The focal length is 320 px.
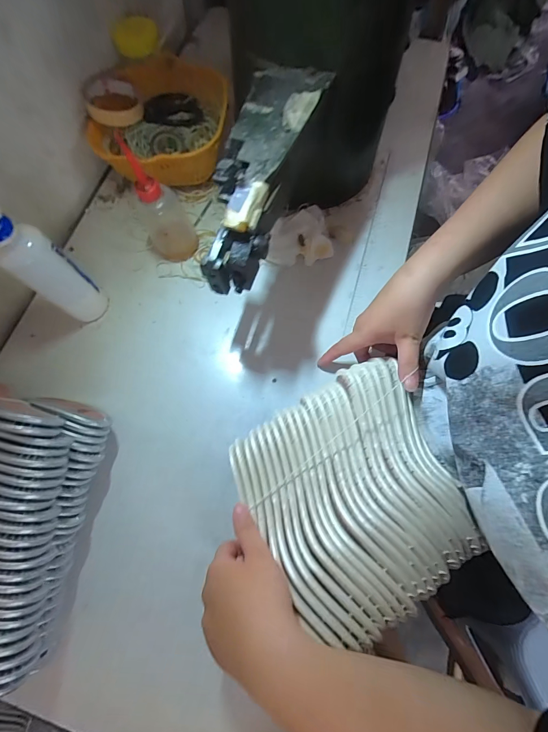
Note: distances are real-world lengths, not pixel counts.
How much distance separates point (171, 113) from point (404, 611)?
2.331ft

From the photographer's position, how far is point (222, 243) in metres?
0.301

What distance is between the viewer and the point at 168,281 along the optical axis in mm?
478

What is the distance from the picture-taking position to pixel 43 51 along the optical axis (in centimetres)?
41.5

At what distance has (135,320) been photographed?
46.1 cm

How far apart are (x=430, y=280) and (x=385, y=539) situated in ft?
0.840

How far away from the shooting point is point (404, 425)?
35.4 centimetres

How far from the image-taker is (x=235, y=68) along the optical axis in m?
0.402

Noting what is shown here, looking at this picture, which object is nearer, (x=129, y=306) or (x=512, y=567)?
(x=512, y=567)

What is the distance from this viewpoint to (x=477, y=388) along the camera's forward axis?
22.3 centimetres

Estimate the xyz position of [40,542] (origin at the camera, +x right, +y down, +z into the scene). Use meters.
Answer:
(-0.202, 0.153, 0.273)

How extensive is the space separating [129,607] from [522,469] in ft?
1.310

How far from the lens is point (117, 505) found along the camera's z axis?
381 mm

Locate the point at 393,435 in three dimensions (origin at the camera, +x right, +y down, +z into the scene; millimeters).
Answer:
(133, 78, 351)

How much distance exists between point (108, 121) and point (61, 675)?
0.694 metres

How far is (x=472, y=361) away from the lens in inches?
8.98

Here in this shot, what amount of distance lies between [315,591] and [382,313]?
0.283 m

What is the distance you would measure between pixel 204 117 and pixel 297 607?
0.680 metres

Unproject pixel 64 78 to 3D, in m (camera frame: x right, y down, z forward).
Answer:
(-0.297, -0.406, 0.447)

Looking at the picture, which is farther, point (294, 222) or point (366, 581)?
point (294, 222)

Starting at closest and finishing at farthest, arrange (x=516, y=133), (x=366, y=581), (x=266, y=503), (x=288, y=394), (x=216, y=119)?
(x=366, y=581) → (x=266, y=503) → (x=288, y=394) → (x=216, y=119) → (x=516, y=133)

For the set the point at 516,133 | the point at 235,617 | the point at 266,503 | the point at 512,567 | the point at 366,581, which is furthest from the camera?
the point at 516,133

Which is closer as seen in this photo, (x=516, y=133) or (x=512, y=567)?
(x=512, y=567)
